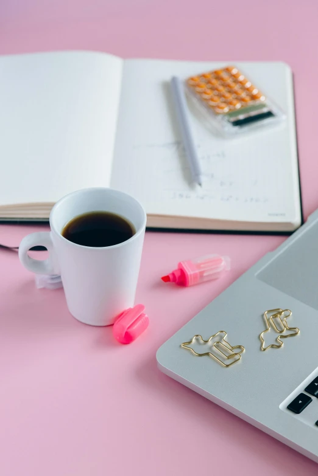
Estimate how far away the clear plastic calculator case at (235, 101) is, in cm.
83.8
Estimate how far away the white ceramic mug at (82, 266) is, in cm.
53.6
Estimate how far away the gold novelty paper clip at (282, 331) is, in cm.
55.1
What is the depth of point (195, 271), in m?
0.622
